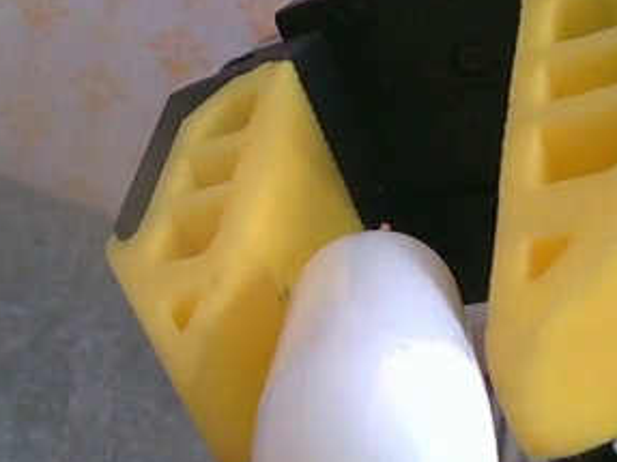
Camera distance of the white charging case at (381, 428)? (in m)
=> The white charging case at (381, 428) sits about 0.065 metres away.
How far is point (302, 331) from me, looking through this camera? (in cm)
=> The camera is 7.7 centimetres from point (302, 331).
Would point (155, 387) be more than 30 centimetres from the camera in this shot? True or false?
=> True
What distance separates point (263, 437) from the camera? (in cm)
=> Close to 7.3 centimetres.
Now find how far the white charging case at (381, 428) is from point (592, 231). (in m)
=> 0.032 metres
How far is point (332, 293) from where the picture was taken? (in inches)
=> Looks like 3.1 inches.
